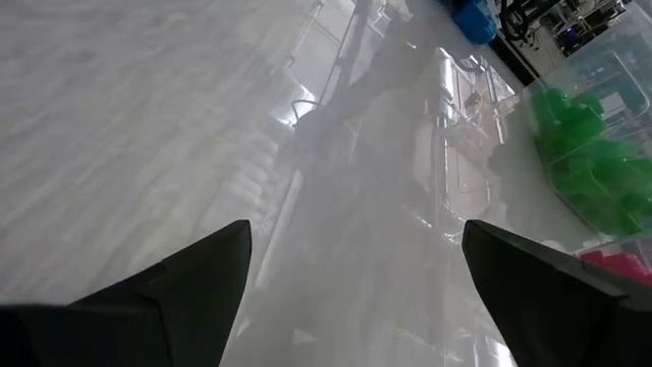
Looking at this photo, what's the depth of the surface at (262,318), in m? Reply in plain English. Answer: From where the picture was taken, the surface at (262,318) is about 0.112 meters away.
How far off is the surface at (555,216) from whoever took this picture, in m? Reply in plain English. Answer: Looking through the camera, the surface at (555,216) is about 0.352 meters away.
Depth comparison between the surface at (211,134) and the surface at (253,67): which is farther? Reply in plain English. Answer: Out of the surface at (211,134) and the surface at (253,67), the one further from the camera is the surface at (253,67).
